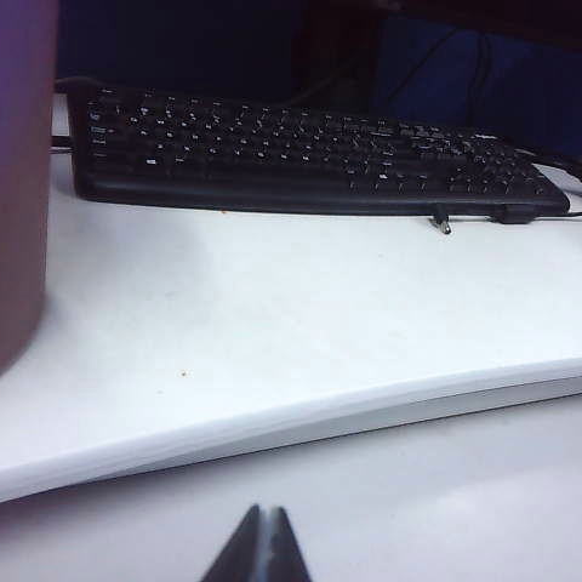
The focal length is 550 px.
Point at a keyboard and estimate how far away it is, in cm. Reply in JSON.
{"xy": [155, 148], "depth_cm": 40.5}
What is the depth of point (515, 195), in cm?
49.9
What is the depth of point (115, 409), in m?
0.224
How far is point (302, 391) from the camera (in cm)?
25.8
